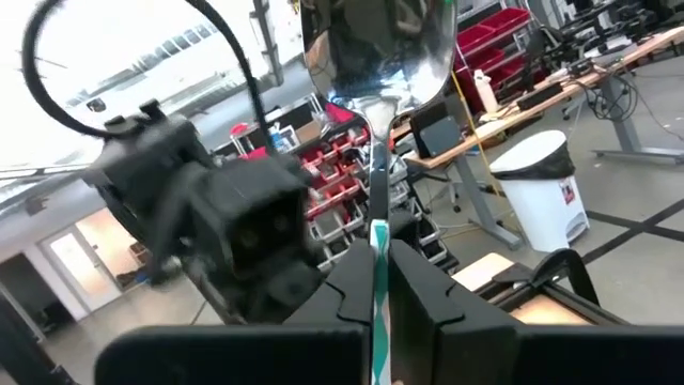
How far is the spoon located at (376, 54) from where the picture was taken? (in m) 0.113 m.
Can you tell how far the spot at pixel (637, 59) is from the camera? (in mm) 2135 mm.
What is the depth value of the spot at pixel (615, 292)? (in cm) 157.1 cm.
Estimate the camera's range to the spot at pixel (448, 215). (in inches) 129.1 in.
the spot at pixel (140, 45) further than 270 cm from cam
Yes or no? Yes.
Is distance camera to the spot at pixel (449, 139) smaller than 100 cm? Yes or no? No.
